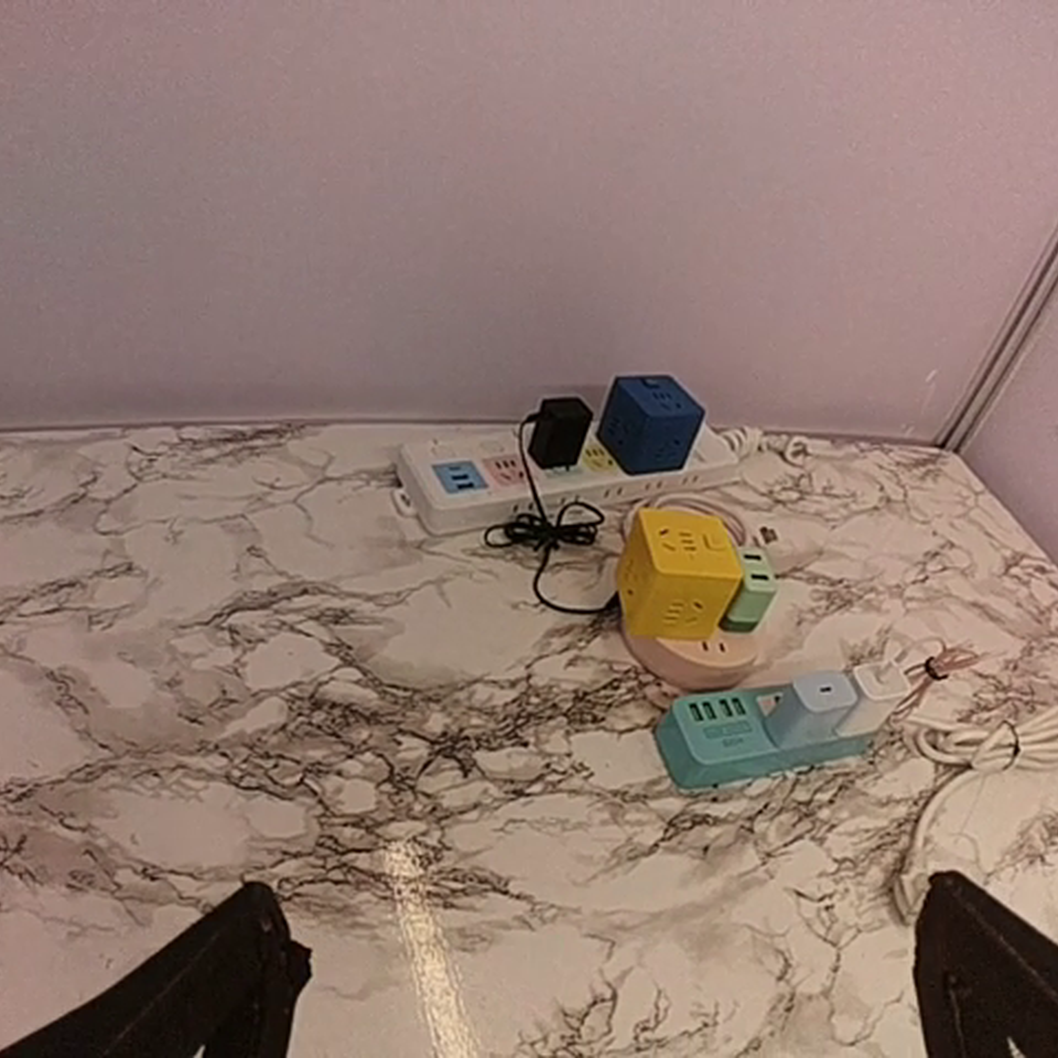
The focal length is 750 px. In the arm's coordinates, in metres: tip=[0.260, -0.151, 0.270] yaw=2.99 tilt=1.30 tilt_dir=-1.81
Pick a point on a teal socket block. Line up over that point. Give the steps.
Teal socket block: at (750, 605)
Spot straight below the gripper: below the picture
Gap right in the picture ≈ 0.164 m
Gap up in the picture ≈ 0.301 m
Picture right, in the arm's axes = (cos(yaw), sin(yaw)) = (cos(2.99), sin(2.99)) = (-0.989, 0.151)
Picture up, in the arm's axes = (-sin(yaw), cos(yaw)) = (-0.151, -0.989)
Move = gap right · picture right + gap up · picture up = 0.164 · (-0.989, 0.151) + 0.301 · (-0.151, -0.989) = (-0.208, -0.273) m
Target = tip + move = (0.260, -0.151) + (-0.208, -0.273) = (0.052, -0.424) m
Distance to move = √((-0.208)² + (-0.273)²) = 0.343 m
Lined up before the move (within 0.02 m)? 0.343 ≥ 0.02, so no
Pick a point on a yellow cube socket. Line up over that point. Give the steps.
Yellow cube socket: at (677, 574)
Spot straight below the gripper: below the picture
Gap right in the picture ≈ 0.101 m
Gap up in the picture ≈ 0.285 m
Picture right, in the arm's axes = (cos(yaw), sin(yaw)) = (cos(2.99), sin(2.99)) = (-0.989, 0.151)
Picture up, in the arm's axes = (-sin(yaw), cos(yaw)) = (-0.151, -0.989)
Move = gap right · picture right + gap up · picture up = 0.101 · (-0.989, 0.151) + 0.285 · (-0.151, -0.989) = (-0.143, -0.267) m
Target = tip + move = (0.260, -0.151) + (-0.143, -0.267) = (0.117, -0.418) m
Distance to move = √((-0.143)² + (-0.267)²) = 0.303 m
Lined up before the move (within 0.02 m)? 0.303 ≥ 0.02, so no
